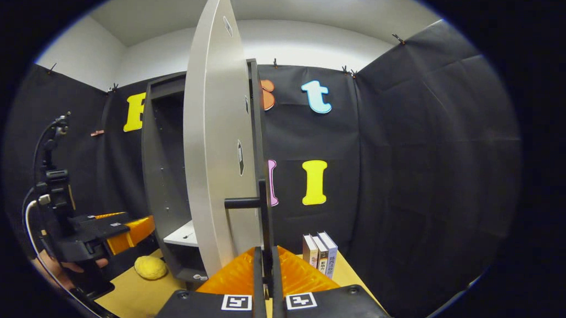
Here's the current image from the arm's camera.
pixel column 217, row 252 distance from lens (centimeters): 9
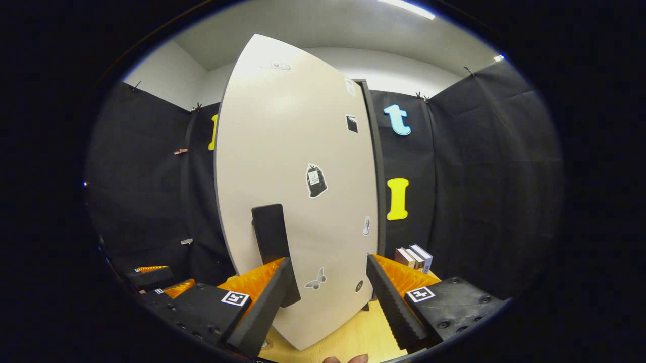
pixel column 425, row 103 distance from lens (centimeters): 101
